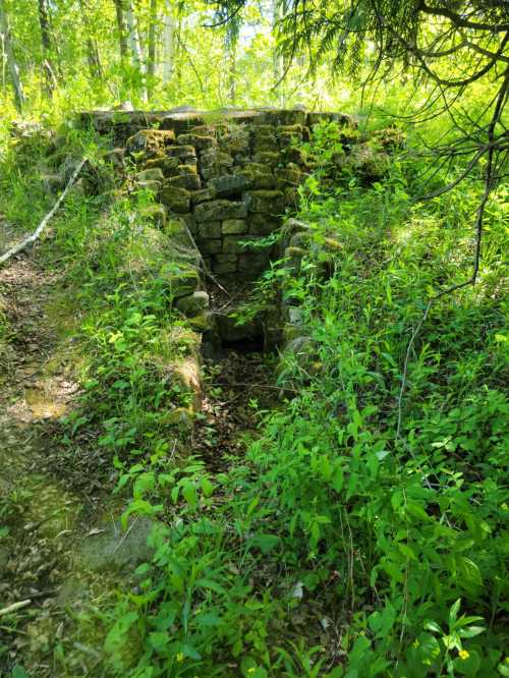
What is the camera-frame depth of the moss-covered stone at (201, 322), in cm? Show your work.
Edge pixels: (189, 323), (211, 314)
Physical size across the view ≈ 21.2 cm
Apparent size = √((211 − 189)² + (323 − 314)²) = 24 px
Focal length ≈ 450 px
Depth = focal length × physical size / apparent size = 450 × 21.2 / 24 = 397.5 cm
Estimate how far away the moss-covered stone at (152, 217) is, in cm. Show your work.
Edge pixels: (156, 203), (156, 228)
Physical size across the view ≈ 26.7 cm
Apparent size = 228 − 203 = 25 px
Depth = focal length × physical size / apparent size = 450 × 26.7 / 25 = 480.6 cm
